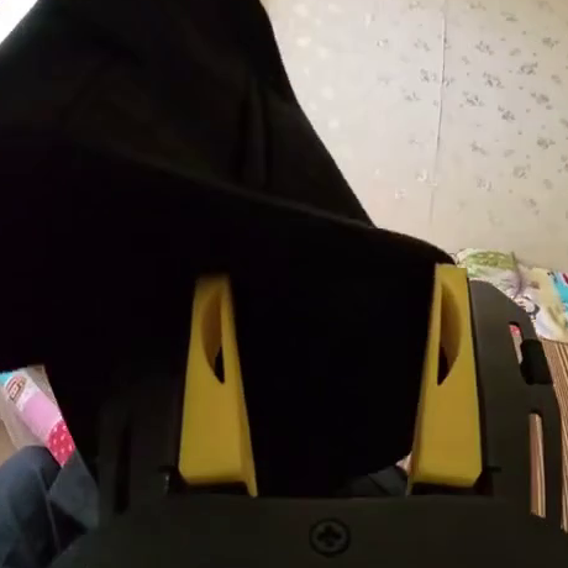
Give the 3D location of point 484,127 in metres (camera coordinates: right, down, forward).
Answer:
(0.986, -0.782, 1.414)

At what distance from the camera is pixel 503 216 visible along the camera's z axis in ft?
4.87

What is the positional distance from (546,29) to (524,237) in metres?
1.10

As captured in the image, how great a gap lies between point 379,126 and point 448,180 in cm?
49.1

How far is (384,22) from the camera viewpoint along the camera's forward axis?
5.012ft

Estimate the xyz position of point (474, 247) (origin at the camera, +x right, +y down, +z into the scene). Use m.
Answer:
(0.987, -0.187, 1.600)

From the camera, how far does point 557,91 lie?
3.763ft

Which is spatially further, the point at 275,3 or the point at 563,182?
the point at 275,3

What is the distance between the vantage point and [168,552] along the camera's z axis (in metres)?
0.04

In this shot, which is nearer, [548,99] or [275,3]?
[548,99]

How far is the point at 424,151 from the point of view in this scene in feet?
5.34

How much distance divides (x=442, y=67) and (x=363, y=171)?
0.73 m

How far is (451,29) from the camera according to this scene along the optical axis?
1343 mm

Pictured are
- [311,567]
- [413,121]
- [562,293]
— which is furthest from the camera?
[413,121]

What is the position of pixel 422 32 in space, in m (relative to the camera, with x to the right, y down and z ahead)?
(0.706, -1.343, 1.433)

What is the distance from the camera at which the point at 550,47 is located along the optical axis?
3.579 feet

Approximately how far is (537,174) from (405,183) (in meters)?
0.70

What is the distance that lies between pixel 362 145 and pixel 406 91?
391 mm

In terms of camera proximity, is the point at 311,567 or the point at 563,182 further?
the point at 563,182

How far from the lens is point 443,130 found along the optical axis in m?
1.54

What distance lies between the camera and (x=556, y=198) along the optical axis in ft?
4.27

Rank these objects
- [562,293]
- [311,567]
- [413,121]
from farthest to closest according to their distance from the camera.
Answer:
[413,121] > [562,293] > [311,567]

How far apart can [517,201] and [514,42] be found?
2.718ft
